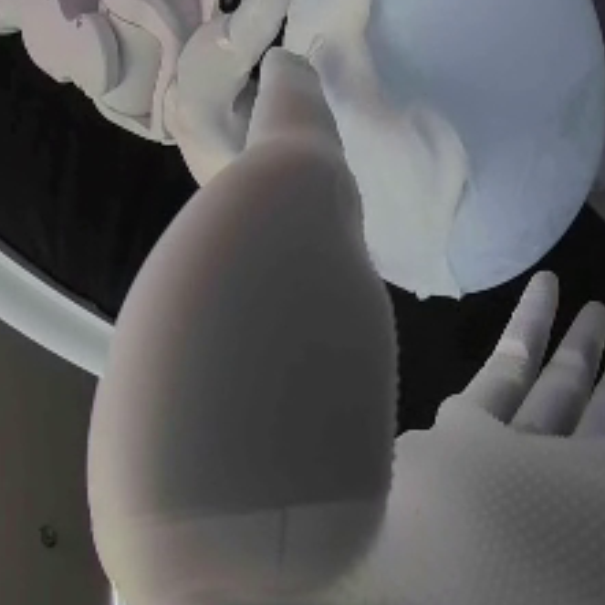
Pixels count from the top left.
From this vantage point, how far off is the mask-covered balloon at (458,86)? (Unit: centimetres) ~10.3 centimetres
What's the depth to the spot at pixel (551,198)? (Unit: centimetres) ~11.6 centimetres
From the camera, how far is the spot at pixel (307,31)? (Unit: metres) ~0.131 metres
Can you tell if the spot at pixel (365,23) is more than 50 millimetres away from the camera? Yes
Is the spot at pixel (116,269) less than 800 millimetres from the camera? No
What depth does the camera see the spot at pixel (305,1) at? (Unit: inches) ~5.1 inches
